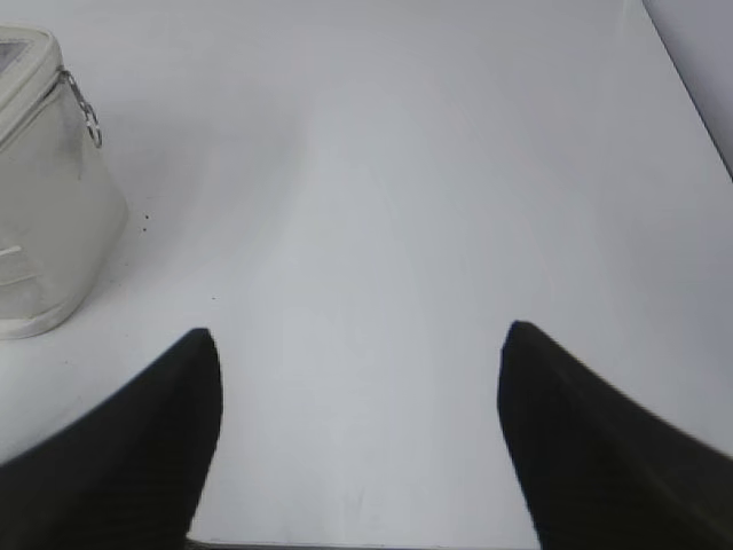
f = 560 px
Q: How far does the spot at pixel (528, 57) lie from the point of view of this shot? I need it in centimetres. Leave out the unit.
A: 53.2
Q: hey which is further back, the bag at (46, 195) or the spot at pixel (416, 69)
A: spot at pixel (416, 69)
Q: Does the spot at pixel (31, 414) fall at a range of less than 80 cm from the camera? (yes/no)
A: Yes.
Q: Determine whether the spot at pixel (143, 337) or the spot at pixel (251, 505) is closer to the camera.
A: spot at pixel (251, 505)
Q: So how far away from us is the spot at pixel (441, 131) in this picture? I need it in centimetres. Leave out the unit.
A: 47.4
Q: Give the depth of the spot at pixel (166, 111) relative to the camera. I need it in centimetres. Leave out the unit.
A: 49.5
Q: Q: distance between the spot at pixel (166, 111) and the bag at (46, 195)? I need it in centimetres. Leave out the unit.
A: 18.6
